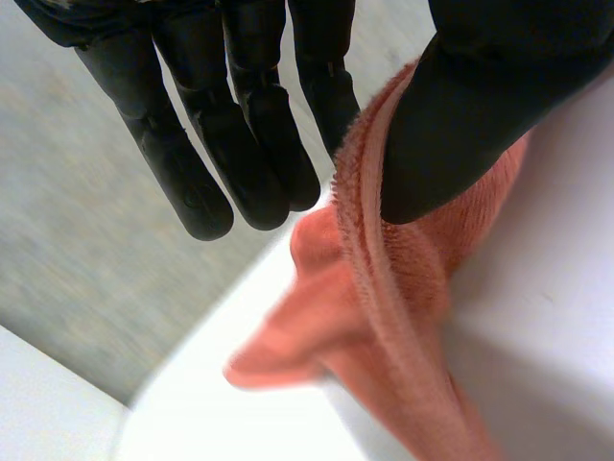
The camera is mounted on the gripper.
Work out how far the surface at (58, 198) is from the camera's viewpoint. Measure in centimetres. About 56.8 centimetres.
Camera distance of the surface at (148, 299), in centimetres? About 62.5 centimetres.
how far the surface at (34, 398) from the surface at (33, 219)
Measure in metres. About 0.254 metres.
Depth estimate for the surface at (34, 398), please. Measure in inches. About 19.3 inches.
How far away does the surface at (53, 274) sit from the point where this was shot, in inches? About 22.8 inches.
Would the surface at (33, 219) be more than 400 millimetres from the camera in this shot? Yes.
